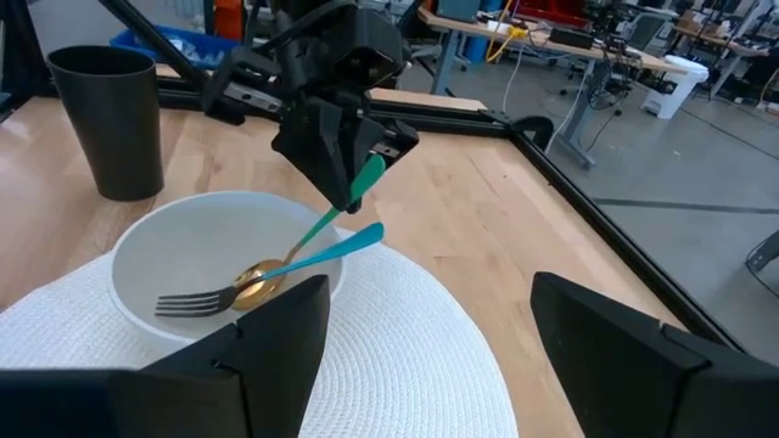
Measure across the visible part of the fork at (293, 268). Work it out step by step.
Real size ≈ 16.9 cm
Opposite edges: (158, 315), (381, 238)
Size in pixels = sqrt((381 - 158)^2 + (315 - 238)^2) = 236 px
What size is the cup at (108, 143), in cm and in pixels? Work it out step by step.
Real size ≈ 14.3 cm
Opposite edges: (100, 46), (114, 200)
Size in pixels = sqrt((114 - 100)^2 + (200 - 46)^2) = 155 px
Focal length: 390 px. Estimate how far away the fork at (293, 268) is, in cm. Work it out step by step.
Depth = focal length * real size / size in pixels = 390 * 16.9 / 236 = 27.9 cm
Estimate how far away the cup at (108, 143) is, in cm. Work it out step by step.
Depth = focal length * real size / size in pixels = 390 * 14.3 / 155 = 36.0 cm
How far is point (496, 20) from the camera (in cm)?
226.8
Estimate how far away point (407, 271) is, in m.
0.387
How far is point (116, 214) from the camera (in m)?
0.372
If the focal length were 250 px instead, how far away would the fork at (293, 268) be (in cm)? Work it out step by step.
Depth = focal length * real size / size in pixels = 250 * 16.9 / 236 = 17.9 cm
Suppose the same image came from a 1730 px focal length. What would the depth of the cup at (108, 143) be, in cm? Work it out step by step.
Depth = focal length * real size / size in pixels = 1730 * 14.3 / 155 = 159.6 cm
